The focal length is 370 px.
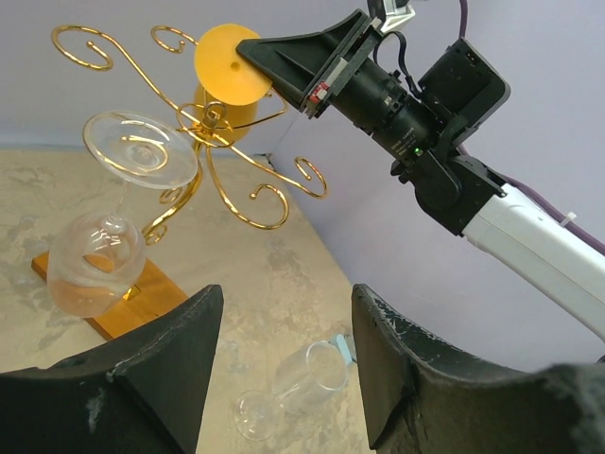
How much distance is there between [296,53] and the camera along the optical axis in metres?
0.343

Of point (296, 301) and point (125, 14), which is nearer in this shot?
point (125, 14)

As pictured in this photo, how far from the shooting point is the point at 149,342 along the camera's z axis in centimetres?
8.4

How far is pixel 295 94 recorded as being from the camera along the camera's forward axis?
1.121 feet

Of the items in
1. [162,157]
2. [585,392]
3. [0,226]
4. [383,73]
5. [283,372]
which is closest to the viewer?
[585,392]

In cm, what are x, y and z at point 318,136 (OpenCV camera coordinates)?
(2.7, -23.2, 91.2)

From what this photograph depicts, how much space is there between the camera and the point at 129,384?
2.64 inches

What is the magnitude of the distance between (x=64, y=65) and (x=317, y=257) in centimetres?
57.0

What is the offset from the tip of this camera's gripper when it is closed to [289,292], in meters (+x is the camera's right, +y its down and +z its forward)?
(-0.026, 0.095, 0.561)

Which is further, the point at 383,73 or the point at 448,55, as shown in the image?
the point at 383,73

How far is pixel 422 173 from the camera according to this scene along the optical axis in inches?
13.42

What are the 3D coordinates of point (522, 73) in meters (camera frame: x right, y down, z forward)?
(0.366, -0.267, 0.619)

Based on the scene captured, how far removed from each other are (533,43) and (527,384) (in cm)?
74.1

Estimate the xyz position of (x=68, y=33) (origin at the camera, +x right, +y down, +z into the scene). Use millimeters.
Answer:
(-346, -285, 526)

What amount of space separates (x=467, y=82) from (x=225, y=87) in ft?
0.706

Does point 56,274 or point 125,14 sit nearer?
point 56,274

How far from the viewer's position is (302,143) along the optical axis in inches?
37.19

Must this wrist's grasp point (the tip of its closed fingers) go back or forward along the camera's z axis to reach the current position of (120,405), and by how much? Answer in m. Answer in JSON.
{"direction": "back", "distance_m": 0.084}

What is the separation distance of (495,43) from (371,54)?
404 mm

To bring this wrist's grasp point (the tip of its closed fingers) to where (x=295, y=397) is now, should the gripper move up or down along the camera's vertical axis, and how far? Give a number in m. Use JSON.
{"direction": "down", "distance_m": 0.169}

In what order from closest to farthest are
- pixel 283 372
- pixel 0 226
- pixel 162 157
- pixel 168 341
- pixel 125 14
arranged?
1. pixel 168 341
2. pixel 162 157
3. pixel 283 372
4. pixel 0 226
5. pixel 125 14

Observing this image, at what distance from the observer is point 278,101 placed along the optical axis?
871 mm

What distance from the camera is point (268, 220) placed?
0.814 meters

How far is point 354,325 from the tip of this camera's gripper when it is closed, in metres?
0.031

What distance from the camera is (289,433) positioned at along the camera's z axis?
20.89 inches

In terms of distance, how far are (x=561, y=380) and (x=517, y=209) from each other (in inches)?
12.79

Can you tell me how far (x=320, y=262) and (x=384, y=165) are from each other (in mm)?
253
